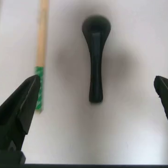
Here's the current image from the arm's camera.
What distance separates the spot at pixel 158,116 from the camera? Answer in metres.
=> About 0.237 m
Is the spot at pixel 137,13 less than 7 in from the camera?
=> Nope
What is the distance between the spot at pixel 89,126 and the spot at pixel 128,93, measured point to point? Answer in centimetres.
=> About 8.2 cm
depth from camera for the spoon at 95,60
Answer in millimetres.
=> About 237 mm
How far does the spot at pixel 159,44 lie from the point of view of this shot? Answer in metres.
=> About 0.249 m
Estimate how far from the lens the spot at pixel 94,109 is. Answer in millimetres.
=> About 245 mm
